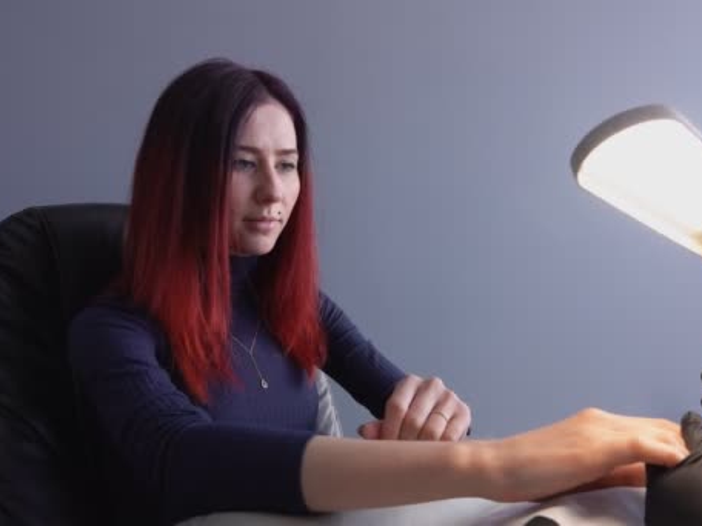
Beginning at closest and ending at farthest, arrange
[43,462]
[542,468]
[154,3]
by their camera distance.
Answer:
1. [542,468]
2. [43,462]
3. [154,3]

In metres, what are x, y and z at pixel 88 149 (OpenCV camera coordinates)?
(-0.47, -0.20, 1.36)

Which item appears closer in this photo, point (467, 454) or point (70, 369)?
point (467, 454)

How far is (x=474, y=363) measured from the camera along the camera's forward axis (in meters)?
1.58

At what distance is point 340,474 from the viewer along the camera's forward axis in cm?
65

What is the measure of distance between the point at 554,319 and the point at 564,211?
0.77ft

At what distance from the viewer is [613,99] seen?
1628mm

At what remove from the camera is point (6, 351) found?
91 centimetres

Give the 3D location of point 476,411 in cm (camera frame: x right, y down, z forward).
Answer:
(27, 32, 160)

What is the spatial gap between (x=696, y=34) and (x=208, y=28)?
1.08 meters

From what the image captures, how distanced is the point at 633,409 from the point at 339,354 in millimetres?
837

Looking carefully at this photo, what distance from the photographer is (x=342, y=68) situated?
4.85ft

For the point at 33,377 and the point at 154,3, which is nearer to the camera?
the point at 33,377

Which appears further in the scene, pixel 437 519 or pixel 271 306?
pixel 271 306

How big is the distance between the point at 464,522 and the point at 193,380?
0.39m

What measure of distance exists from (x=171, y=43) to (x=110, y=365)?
0.75 metres

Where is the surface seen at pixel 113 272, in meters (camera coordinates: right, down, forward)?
(-0.32, 0.01, 1.04)

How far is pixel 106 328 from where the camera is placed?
875 millimetres

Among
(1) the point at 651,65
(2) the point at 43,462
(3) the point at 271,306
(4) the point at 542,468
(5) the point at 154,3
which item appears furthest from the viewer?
(1) the point at 651,65

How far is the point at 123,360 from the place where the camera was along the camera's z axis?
2.74 feet

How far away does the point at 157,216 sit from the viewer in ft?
3.20

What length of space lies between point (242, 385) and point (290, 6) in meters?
0.79

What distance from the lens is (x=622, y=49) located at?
163 cm
